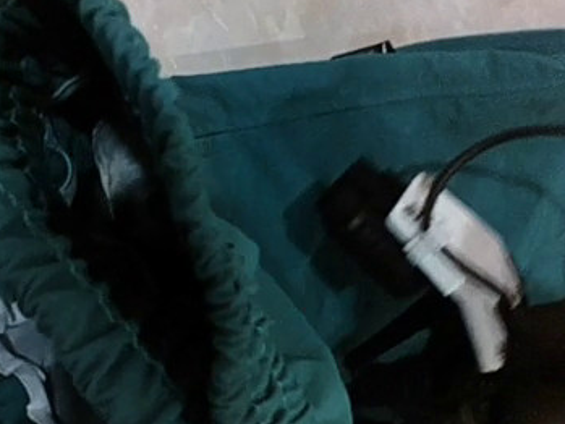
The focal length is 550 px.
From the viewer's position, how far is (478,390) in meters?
0.195

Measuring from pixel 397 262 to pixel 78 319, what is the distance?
161 mm

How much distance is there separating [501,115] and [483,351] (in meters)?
0.168

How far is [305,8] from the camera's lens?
0.969ft

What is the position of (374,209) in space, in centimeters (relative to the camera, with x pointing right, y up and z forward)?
(3.4, 0.1, 20.6)

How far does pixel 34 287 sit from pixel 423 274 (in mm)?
171

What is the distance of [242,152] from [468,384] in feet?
0.499

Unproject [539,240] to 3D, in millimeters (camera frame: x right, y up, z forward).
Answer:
(171, -17, 341)

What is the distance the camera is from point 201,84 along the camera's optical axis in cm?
27.2

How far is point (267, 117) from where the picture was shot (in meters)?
0.277

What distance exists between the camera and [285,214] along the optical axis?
279 mm

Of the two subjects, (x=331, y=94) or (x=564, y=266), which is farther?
(x=564, y=266)

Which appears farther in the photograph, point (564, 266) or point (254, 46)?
point (564, 266)

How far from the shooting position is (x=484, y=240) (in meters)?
0.224

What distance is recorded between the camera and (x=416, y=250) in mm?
204

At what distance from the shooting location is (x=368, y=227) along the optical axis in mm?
208

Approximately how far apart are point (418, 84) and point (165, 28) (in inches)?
5.48

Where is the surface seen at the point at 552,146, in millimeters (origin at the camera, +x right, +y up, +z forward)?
(179, 45, 337)

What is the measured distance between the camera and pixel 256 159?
0.275m

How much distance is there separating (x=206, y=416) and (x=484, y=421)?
0.158 meters

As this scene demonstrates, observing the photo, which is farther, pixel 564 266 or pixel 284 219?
pixel 564 266
